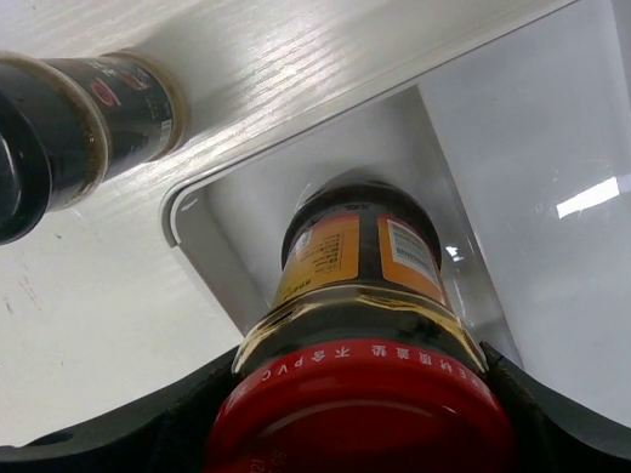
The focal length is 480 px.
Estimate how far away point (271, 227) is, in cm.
21.1
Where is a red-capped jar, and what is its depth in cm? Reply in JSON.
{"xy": [361, 454], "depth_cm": 8.9}
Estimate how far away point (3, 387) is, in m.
0.251
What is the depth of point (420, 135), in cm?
19.6
